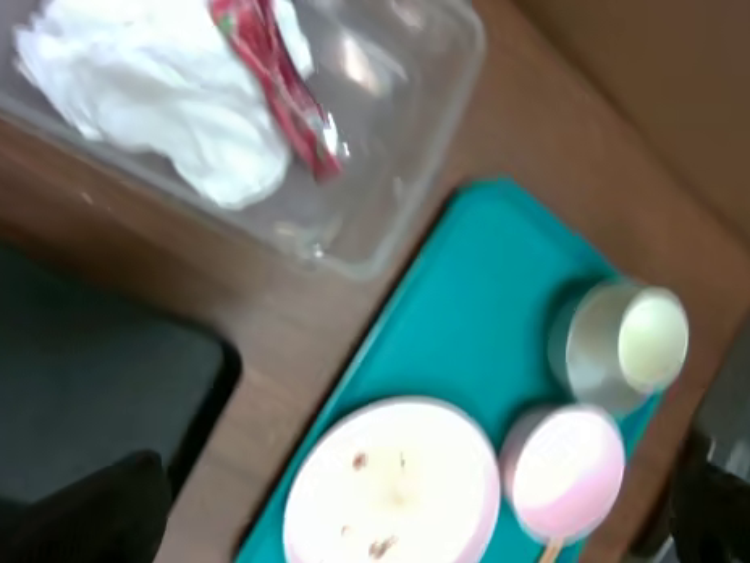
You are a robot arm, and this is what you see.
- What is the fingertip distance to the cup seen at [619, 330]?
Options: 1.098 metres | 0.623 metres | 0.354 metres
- 0.354 metres
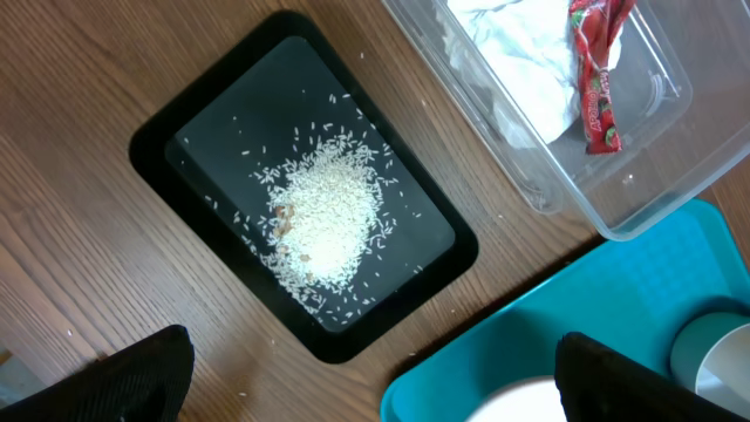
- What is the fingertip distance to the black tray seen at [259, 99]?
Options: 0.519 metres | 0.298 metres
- 0.298 metres
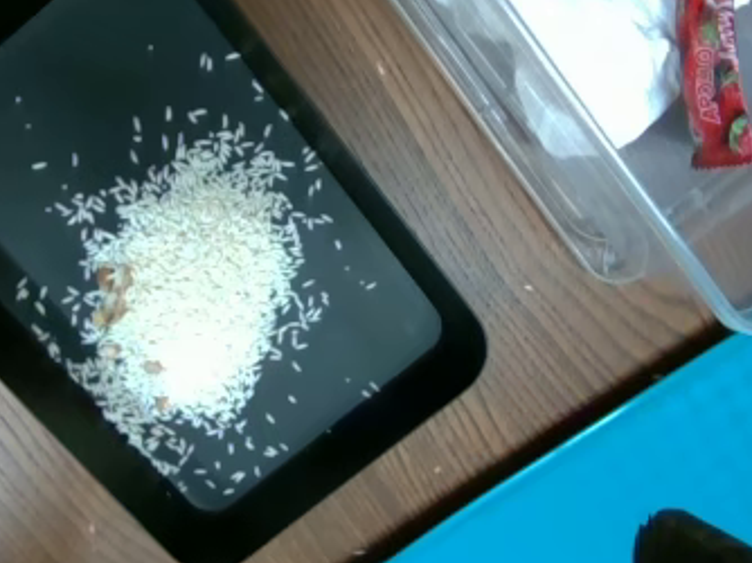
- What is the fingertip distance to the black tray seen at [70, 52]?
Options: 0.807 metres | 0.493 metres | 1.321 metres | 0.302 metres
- 0.302 metres
